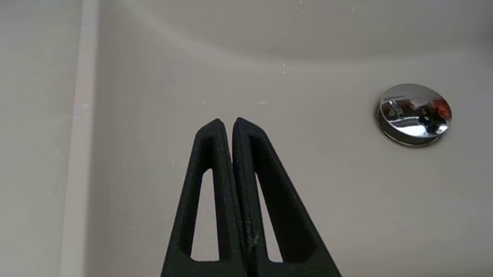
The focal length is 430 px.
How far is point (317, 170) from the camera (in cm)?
33.1
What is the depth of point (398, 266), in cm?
28.1
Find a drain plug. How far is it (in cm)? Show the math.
Position in the image: (414, 115)
Edge pixels: (377, 105), (450, 125)
Span in pixels = sqrt((450 - 377)**2 + (125 - 105)**2) = 76 px
Physical span ~ 5.6 cm
Depth = focal length * physical span / span in pixels = 430 * 5.6 / 76 = 31.7 cm
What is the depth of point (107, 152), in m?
0.28
